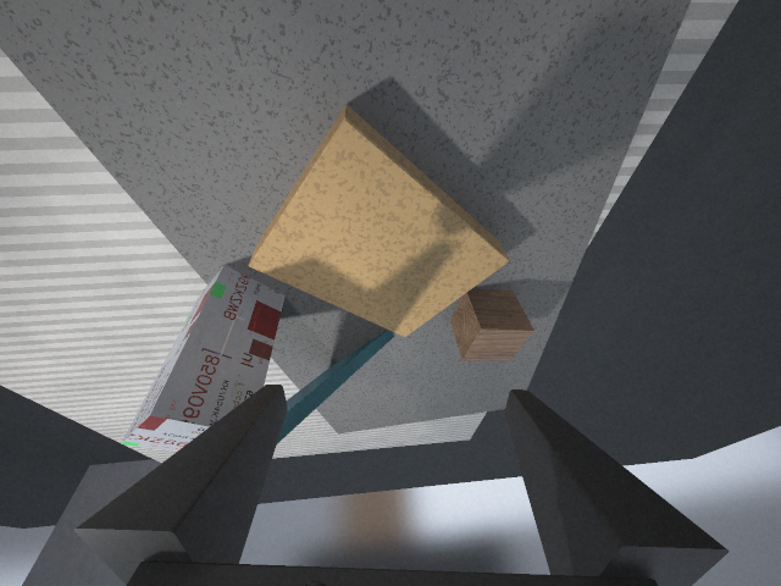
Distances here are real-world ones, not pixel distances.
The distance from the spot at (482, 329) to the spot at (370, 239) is 11.2 centimeters.
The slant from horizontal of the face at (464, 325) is 90°.
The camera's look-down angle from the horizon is 44°.
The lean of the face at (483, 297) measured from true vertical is 0°.
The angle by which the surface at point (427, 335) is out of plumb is 90°.
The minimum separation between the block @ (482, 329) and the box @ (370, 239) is 2.1 centimeters.
